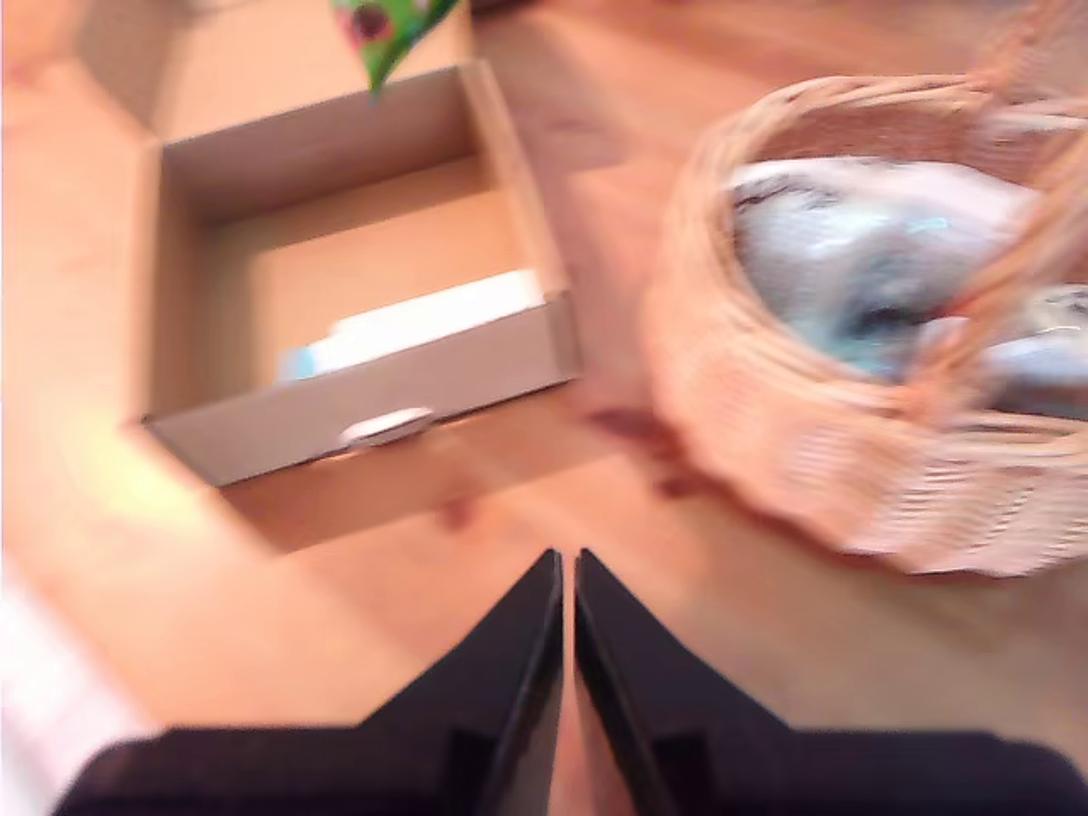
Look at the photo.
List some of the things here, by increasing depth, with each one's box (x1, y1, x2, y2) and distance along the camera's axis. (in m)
wicker basket: [646, 2, 1088, 575]; 0.245 m
clear plastic bag: [731, 158, 1035, 381]; 0.298 m
white tube: [280, 270, 544, 381]; 0.432 m
open cardboard box: [83, 0, 576, 486]; 0.466 m

